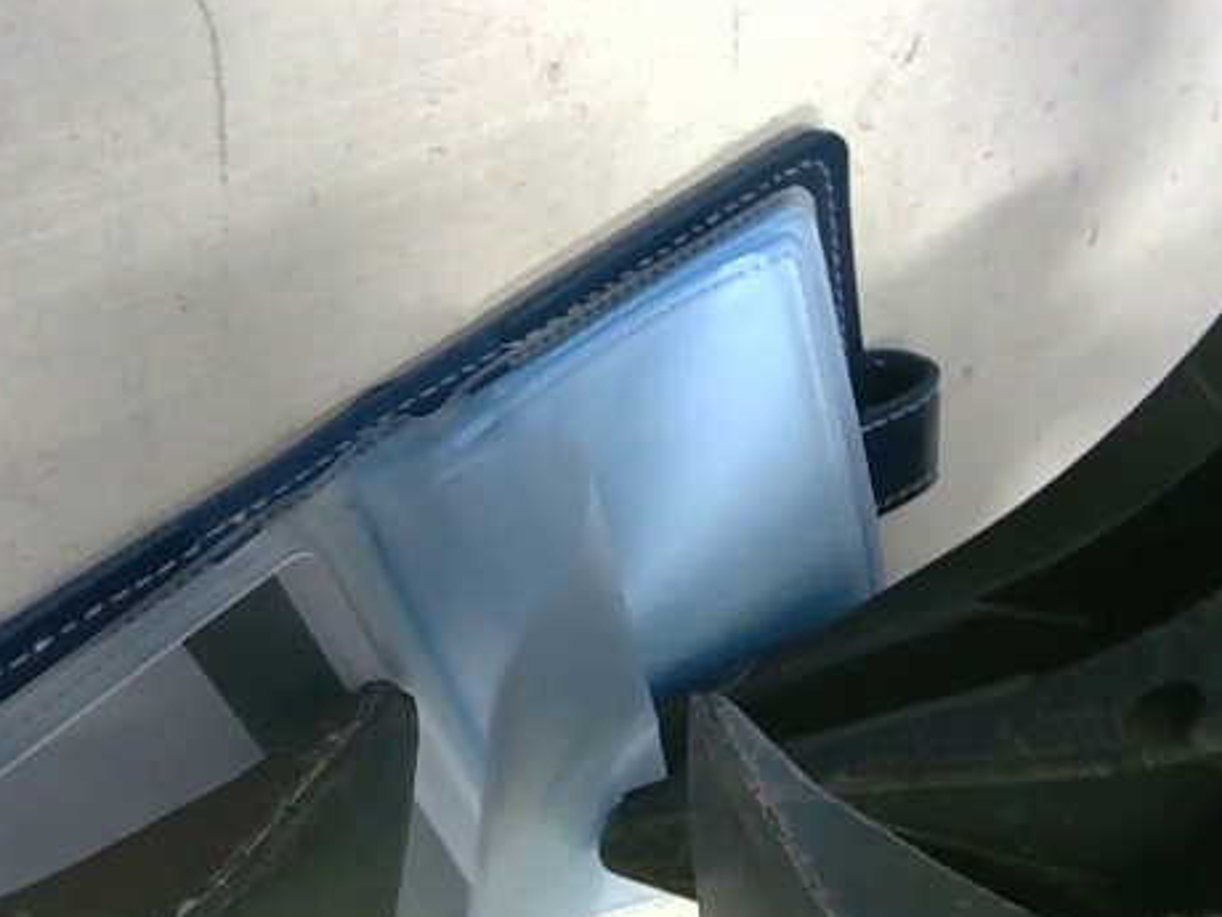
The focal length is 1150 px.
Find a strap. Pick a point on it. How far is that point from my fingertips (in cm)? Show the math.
Where the fingertips would meet: at (543, 714), depth ~ 14.9 cm
Strap: at (899, 381), depth ~ 18.8 cm
Forward = object depth - fingertip depth = 18.8 - 14.9 = 3.9 cm
Right of the fingertips ~ 5.7 cm
Down from the fingertips ~ -5.0 cm
Distance = sqrt(forward**2 + right**2 + down**2) = sqrt(3.9**2 + 5.7**2 + (-5.0)**2) = 8.5 cm
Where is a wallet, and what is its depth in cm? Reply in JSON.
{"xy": [569, 516], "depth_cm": 15.2}
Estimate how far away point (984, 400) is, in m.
0.220
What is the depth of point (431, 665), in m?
0.159
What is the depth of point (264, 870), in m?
0.086
